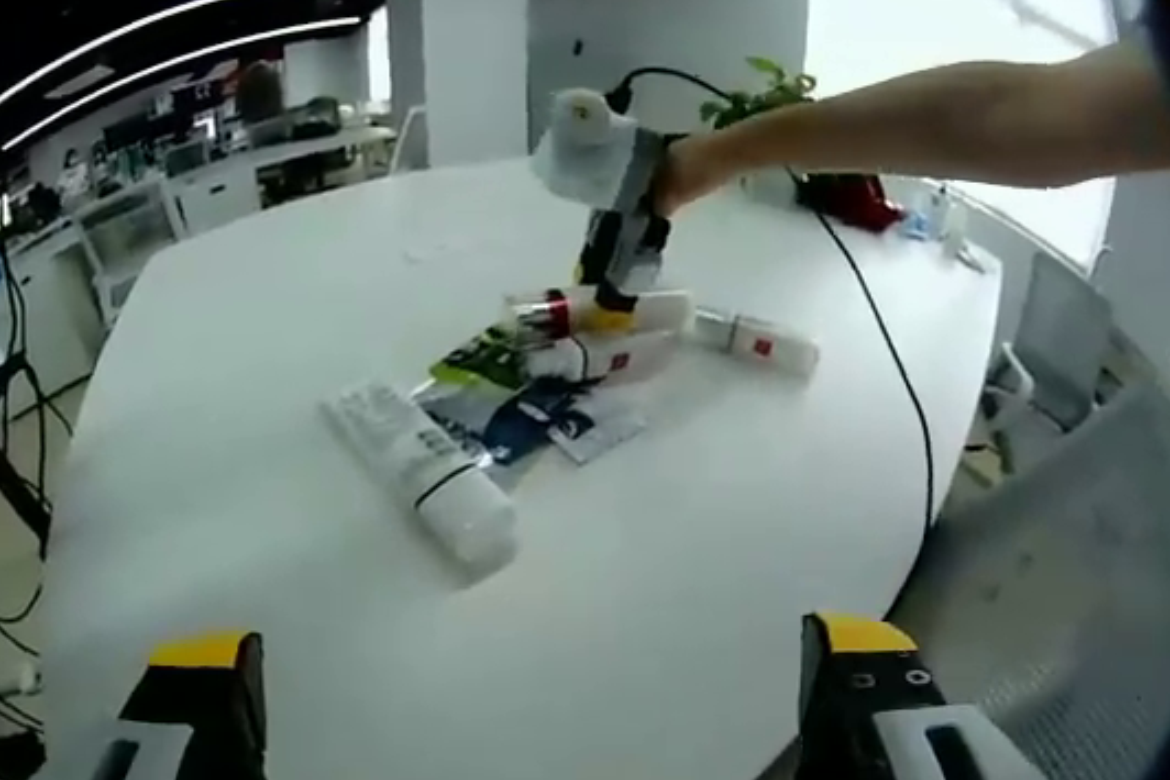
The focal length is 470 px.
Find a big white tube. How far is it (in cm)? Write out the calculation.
Pixel: (434, 469)
Edges: (396, 502), (459, 443)
Size in the image = √((459 - 396)² + (502 - 443)²) = 86 px
Physical size ≈ 4.8 cm
Depth = focal length × physical size / size in the image = 470 × 4.8 / 86 = 26.2 cm
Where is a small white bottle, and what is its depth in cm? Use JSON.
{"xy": [762, 343], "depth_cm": 36.6}
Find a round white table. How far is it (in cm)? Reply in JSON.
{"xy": [698, 607], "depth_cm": 21.0}
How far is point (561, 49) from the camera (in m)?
2.731
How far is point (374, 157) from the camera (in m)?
2.934
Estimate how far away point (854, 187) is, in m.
0.802
